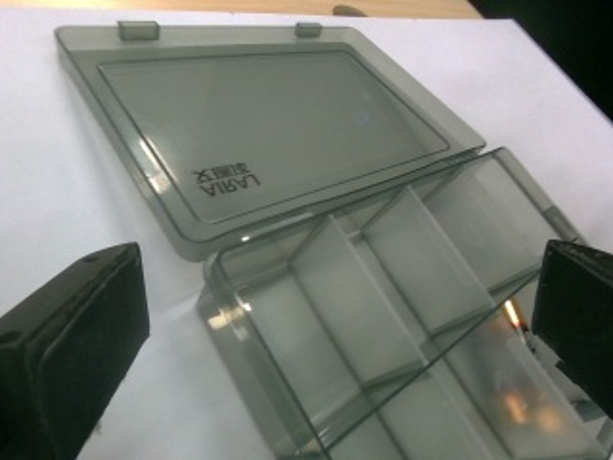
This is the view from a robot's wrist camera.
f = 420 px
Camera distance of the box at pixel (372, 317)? 15.2 centimetres.
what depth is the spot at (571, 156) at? 37.8 centimetres.
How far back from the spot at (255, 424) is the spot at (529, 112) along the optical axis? 24.1 centimetres.
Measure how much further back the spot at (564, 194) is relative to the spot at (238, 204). 14.3 centimetres.
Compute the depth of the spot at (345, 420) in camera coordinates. 15.8 centimetres.
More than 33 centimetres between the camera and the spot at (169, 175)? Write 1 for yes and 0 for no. 0
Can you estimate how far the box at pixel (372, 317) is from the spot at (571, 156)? 32.8 centimetres.
